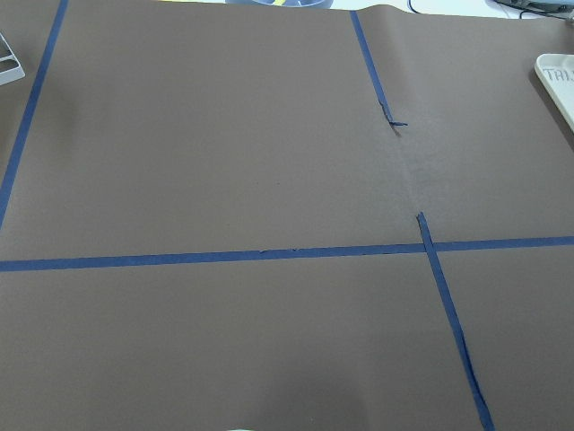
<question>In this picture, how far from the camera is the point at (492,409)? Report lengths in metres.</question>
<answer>around 0.338 metres</answer>
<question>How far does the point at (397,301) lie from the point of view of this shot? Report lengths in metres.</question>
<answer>around 0.379 metres</answer>
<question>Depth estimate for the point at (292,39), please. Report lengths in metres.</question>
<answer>around 0.562 metres</answer>
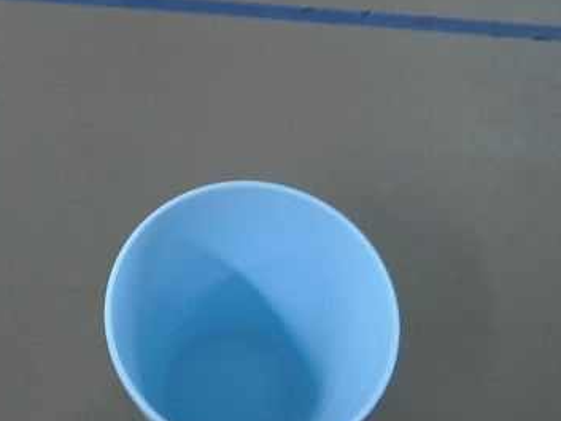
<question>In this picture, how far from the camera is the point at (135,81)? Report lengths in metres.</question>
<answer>around 0.330 metres</answer>
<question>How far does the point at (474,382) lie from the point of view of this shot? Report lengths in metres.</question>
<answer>around 0.283 metres</answer>
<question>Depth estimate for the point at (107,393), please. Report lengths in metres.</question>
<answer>around 0.262 metres</answer>
